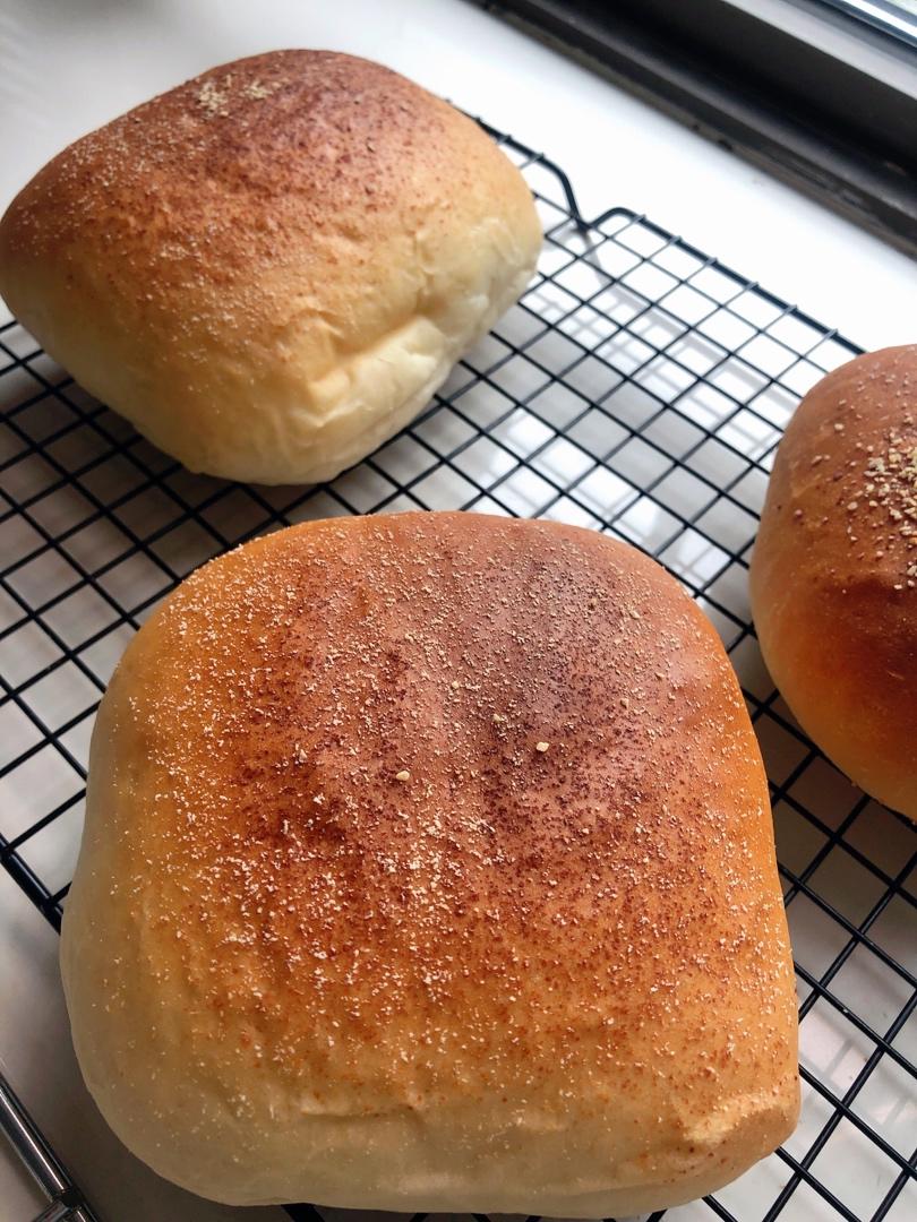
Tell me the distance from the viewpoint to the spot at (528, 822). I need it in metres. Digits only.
0.252
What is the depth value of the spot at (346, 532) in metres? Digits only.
0.288
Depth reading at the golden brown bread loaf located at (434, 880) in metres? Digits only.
0.246
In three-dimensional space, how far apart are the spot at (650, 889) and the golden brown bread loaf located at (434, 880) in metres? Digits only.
0.034
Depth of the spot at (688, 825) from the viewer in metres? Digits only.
0.256
